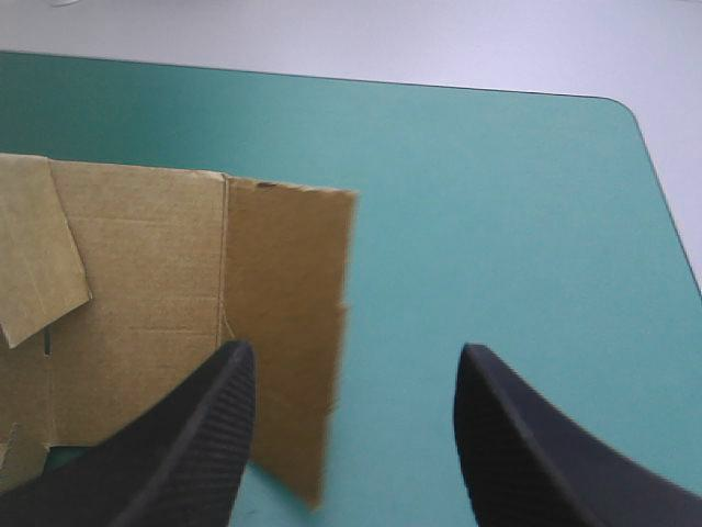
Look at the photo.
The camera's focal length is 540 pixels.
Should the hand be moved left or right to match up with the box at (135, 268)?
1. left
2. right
1
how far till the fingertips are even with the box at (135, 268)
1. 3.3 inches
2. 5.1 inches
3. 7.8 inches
3
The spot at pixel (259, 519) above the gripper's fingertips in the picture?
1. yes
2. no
2
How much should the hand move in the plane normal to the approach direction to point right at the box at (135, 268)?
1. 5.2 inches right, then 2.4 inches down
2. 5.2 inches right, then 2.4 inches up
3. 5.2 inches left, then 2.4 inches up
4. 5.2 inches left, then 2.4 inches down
4
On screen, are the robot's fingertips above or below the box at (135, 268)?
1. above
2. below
2
